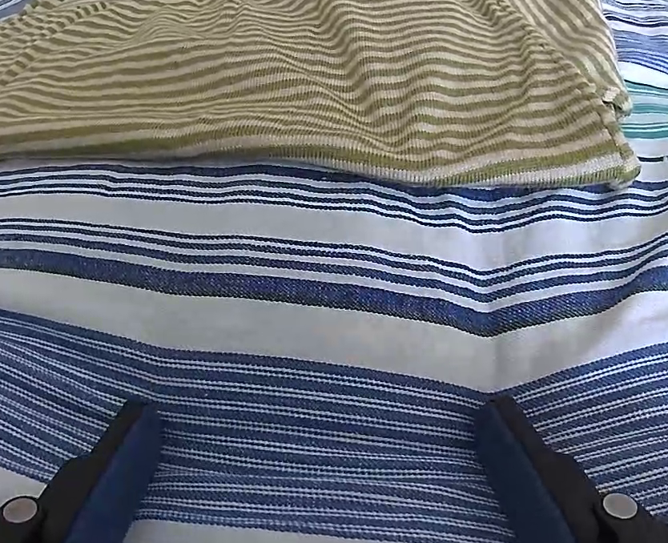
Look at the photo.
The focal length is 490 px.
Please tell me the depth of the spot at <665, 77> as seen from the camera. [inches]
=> The spot at <665, 77> lies at roughly 7.4 in from the camera.
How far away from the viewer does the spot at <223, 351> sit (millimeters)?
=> From the viewpoint of this photo, the spot at <223, 351> is 105 mm away.
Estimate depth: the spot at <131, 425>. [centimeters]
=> Seen from the camera, the spot at <131, 425> lies at a depth of 8.4 cm.
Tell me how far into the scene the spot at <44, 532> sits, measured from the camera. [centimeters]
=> The spot at <44, 532> sits 5.7 cm from the camera.
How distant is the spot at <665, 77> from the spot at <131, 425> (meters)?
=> The Euclidean distance from the spot at <131, 425> to the spot at <665, 77> measures 0.259 m.
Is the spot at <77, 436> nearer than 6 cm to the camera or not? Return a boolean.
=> false
